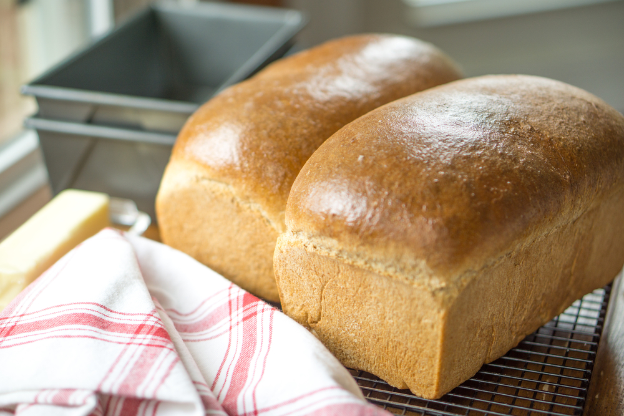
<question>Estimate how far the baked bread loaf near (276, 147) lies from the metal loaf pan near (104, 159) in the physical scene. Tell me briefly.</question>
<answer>My estimate is 18.8 cm.</answer>
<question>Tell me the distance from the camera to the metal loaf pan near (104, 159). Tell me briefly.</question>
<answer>Depth: 69.6 cm.</answer>
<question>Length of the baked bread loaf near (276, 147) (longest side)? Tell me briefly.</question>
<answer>I make the baked bread loaf near (276, 147) about 21.6 cm.</answer>
